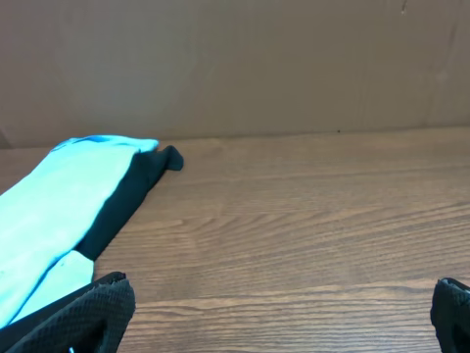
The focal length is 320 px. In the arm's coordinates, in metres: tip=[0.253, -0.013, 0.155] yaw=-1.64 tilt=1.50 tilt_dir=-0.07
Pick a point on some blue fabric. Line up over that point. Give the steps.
Blue fabric: at (25, 230)
Going straight down, the gripper lands: below the image
Error right in the image ≈ -0.286 m
Error up in the image ≈ 0.208 m
Image right, in the arm's axes = (cos(yaw), sin(yaw)) = (cos(-1.64), sin(-1.64)) = (-0.069, -0.998)
Image up, in the arm's axes = (-sin(yaw), cos(yaw)) = (0.998, -0.069)
Move = error right · image right + error up · image up = -0.286 · (-0.069, -0.998) + 0.208 · (0.998, -0.069) = (0.227, 0.271) m
New position = tip + move = (0.253, -0.013) + (0.227, 0.271) = (0.480, 0.258) m
Distance to move = √(0.227² + 0.271²) = 0.354 m
Lined up before moving (within 0.02 m)? 0.354 ≥ 0.02, so no
